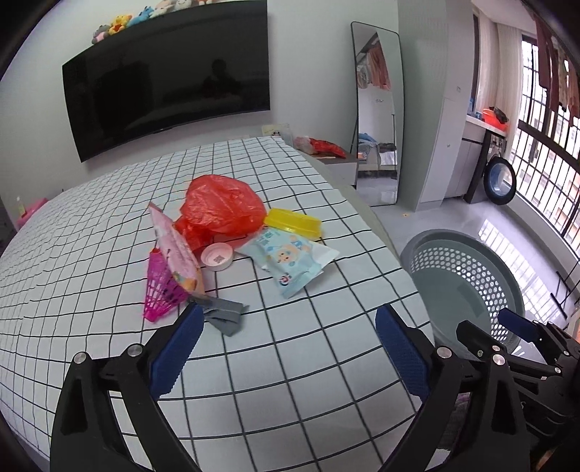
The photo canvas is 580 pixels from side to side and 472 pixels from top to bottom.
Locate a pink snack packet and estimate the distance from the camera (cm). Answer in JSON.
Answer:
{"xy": [176, 251], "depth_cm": 20.1}

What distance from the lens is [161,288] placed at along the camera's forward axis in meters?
0.20

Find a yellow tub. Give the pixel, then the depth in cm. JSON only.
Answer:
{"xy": [294, 222], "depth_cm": 24.9}

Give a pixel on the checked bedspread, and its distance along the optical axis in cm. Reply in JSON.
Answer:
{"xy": [308, 363], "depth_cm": 17.4}

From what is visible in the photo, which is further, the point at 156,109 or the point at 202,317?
the point at 156,109

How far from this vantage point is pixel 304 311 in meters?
0.21

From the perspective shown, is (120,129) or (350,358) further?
(120,129)

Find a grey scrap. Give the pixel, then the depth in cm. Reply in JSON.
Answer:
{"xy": [223, 314], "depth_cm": 19.6}

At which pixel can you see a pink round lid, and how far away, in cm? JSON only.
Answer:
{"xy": [216, 256], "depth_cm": 26.6}

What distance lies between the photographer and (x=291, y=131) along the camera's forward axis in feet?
4.66

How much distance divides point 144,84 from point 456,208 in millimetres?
2711

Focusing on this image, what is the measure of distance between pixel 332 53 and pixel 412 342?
5.454ft

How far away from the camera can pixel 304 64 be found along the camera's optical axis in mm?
1099

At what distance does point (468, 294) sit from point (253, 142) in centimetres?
70.3

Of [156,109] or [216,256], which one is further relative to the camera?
[156,109]

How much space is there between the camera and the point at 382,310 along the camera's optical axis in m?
0.10

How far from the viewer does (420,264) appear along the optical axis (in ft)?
1.25

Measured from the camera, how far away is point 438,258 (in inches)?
14.86

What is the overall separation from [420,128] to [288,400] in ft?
5.89

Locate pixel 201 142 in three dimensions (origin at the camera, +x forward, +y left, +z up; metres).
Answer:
(1.296, 0.598, 0.670)

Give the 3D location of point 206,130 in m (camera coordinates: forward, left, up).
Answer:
(1.251, 0.554, 0.740)

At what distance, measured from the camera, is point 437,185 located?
1516 mm

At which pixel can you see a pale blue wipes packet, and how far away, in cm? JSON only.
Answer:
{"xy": [290, 260], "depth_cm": 22.5}
